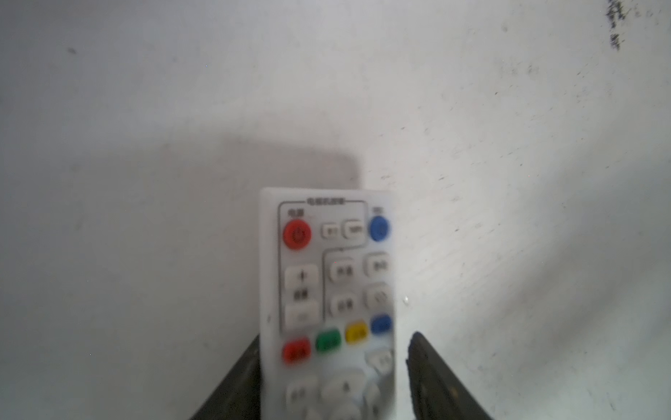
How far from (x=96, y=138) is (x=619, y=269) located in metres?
0.308

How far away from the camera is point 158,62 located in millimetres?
84

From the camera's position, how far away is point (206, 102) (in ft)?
0.290

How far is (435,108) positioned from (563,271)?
13.2 centimetres

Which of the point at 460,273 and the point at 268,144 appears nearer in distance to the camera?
the point at 268,144

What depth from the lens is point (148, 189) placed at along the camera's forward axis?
3.29 inches

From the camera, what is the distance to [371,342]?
0.085 meters

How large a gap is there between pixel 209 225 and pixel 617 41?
299 millimetres

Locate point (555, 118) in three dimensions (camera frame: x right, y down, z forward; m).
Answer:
(0.140, -0.054, 0.153)

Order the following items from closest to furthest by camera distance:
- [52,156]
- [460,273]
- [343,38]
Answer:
[52,156], [343,38], [460,273]

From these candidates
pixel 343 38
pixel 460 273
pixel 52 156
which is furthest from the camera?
pixel 460 273

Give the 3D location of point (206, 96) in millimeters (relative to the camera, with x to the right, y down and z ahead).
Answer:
(-47, -39, 88)

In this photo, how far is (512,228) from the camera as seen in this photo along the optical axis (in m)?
0.139

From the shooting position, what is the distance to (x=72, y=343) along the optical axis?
78 millimetres

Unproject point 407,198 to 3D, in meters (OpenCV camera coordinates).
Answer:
(0.035, -0.005, 0.116)

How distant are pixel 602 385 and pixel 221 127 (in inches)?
11.07

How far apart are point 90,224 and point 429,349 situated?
0.117 metres

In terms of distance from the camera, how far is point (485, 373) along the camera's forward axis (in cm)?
13.5

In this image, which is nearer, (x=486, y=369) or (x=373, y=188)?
(x=373, y=188)

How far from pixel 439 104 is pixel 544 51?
9.3 cm

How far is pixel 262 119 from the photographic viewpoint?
0.095 meters

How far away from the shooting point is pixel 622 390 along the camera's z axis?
17.9 cm

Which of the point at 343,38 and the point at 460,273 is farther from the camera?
the point at 460,273
